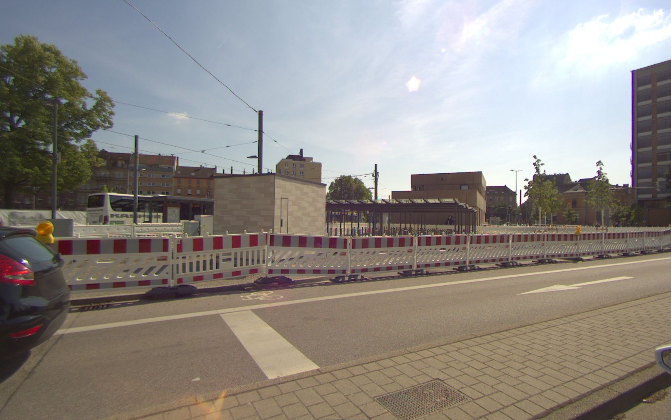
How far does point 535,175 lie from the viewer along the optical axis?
23.7m

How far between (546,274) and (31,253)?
10286 mm

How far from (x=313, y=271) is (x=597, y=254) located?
13.2 meters

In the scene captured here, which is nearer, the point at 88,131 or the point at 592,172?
the point at 592,172

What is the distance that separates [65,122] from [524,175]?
47100mm

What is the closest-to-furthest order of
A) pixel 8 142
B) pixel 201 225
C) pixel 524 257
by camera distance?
1. pixel 524 257
2. pixel 201 225
3. pixel 8 142

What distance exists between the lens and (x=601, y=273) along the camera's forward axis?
30.4 ft

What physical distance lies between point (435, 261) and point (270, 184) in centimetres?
577

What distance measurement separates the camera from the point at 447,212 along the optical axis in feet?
115

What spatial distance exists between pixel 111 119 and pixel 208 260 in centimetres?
4321

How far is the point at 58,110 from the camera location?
39754mm

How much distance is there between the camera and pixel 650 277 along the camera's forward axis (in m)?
8.72

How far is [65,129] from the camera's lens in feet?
124

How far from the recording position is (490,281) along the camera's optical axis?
26.4ft

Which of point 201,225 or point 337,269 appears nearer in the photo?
point 337,269

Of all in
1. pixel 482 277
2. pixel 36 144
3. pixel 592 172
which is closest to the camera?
pixel 482 277

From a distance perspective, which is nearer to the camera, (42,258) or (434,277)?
(42,258)

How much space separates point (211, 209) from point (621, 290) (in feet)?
38.8

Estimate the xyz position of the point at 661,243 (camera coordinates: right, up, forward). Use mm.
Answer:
(18236, -1677, 19384)

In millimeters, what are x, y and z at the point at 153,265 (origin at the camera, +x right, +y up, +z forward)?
(-5765, -1587, 10731)

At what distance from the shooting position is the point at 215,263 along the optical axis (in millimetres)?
12022

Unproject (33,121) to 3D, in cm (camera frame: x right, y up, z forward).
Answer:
(-3117, 889, 3518)

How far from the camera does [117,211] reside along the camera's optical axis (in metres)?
26.1
